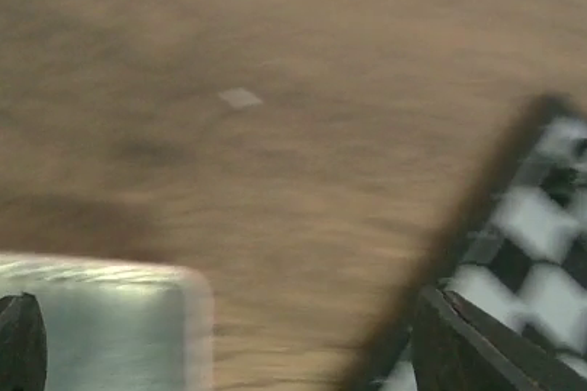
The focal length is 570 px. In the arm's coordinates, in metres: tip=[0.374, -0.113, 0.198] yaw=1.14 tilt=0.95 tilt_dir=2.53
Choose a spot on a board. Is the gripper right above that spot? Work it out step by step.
Board: pixel (567, 252)
Going straight down, the gripper lands at: (130, 384)
Gap right in the image: about 0.234 m
Gap up in the image: about 0.067 m
Image right, in the arm's axes = (cos(yaw), sin(yaw)) = (cos(1.14), sin(1.14)) = (0.418, 0.909)
Image up, in the arm's axes = (-sin(yaw), cos(yaw)) = (-0.909, 0.418)
Move = gap right * image right + gap up * image up = 0.234 * (0.418, 0.909) + 0.067 * (-0.909, 0.418) = (0.037, 0.241) m
New position = tip + move = (0.374, -0.113) + (0.037, 0.241) = (0.411, 0.128) m
Length of the move = sqrt(0.037^2 + 0.241^2) = 0.244 m
Lined up (within 0.02 m)? 0.244 >= 0.02, so no
